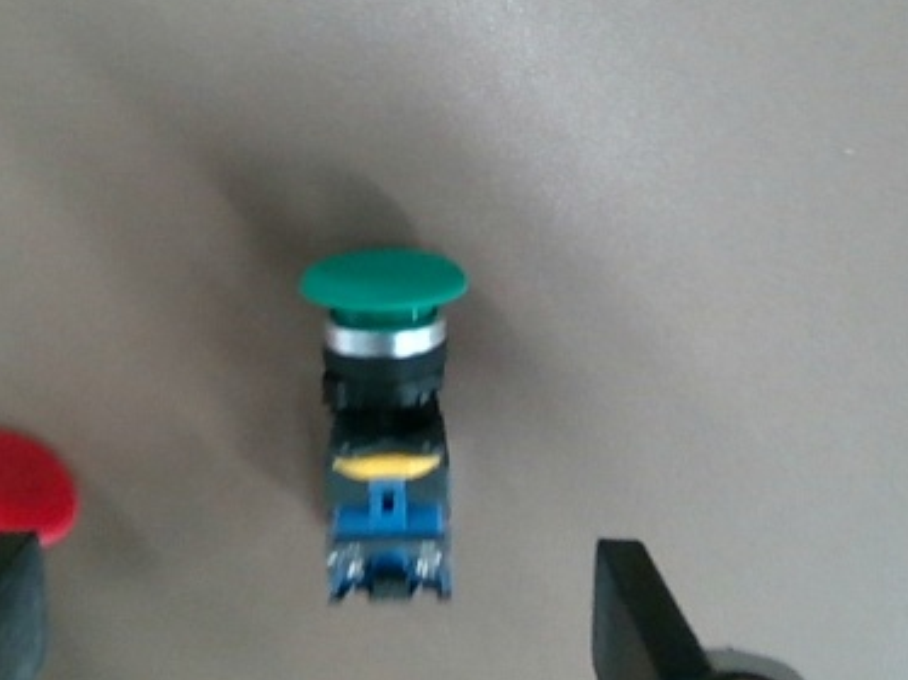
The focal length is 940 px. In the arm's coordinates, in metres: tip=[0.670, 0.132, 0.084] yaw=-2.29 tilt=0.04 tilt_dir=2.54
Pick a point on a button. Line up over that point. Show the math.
Button: pixel (384, 423)
Going straight down, the gripper lands at: (338, 453)
Gap right in the image ≈ 0.011 m
Gap up in the image ≈ 0.006 m
Image right, in the arm's axes = (cos(yaw), sin(yaw)) = (cos(-2.29), sin(-2.29)) = (-0.659, -0.752)
Image up, in the arm's axes = (-sin(yaw), cos(yaw)) = (0.752, -0.659)
Move = gap right × image right + gap up × image up = 0.011 × (-0.659, -0.752) + 0.006 × (0.752, -0.659) = (-0.003, -0.012) m
Goal = tip + move = (0.670, 0.132) + (-0.003, -0.012) = (0.667, 0.120) m
Distance to move = √((-0.003)² + (-0.012)²) = 0.012 m
Lined up before moving (within 0.02 m)? 0.012 < 0.02, so yes
